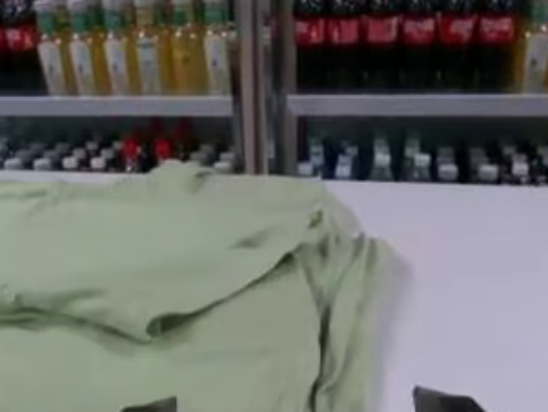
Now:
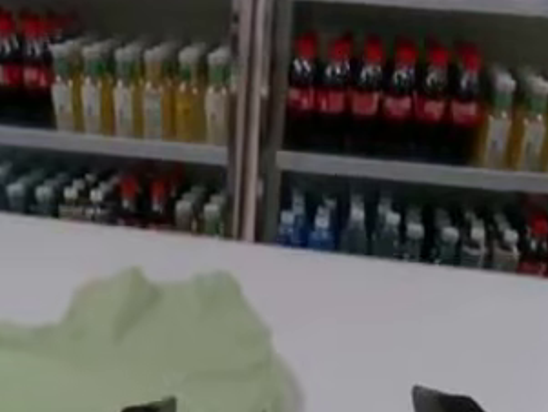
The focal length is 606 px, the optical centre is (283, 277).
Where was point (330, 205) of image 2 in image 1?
[351, 152]
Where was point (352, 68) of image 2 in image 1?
out of view
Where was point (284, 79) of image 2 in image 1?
[290, 12]
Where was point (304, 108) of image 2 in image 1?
[314, 42]
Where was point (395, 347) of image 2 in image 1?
[436, 284]
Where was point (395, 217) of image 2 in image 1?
[425, 159]
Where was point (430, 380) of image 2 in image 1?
[487, 322]
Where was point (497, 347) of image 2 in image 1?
out of view
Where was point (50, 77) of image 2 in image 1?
[35, 36]
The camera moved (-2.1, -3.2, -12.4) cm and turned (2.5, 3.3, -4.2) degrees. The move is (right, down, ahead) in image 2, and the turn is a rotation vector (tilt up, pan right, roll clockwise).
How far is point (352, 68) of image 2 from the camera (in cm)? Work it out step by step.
Same point in image 1: out of view, so can't triangulate
Depth by eye ≈ 130.7 cm
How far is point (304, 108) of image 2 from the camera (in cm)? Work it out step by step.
Same point in image 1: (314, 42)
Lens distortion: small
With the camera's turn undone = (314, 42) rotated by (-2.5, -3.3, 4.2) degrees = (295, 74)
Parallax in y = 74 − 108 = -34 px
Pixels from centre = 74 − 277 = -203 px
Depth = (focal length × move down − pixels from centre × move ahead) / parallax = (606 × (-3.2) − (-203) × (-12.4)) / (-34) = (-1939.2 − 2517.2) / (-34) = -4456.4 / (-34) = 131.1 cm
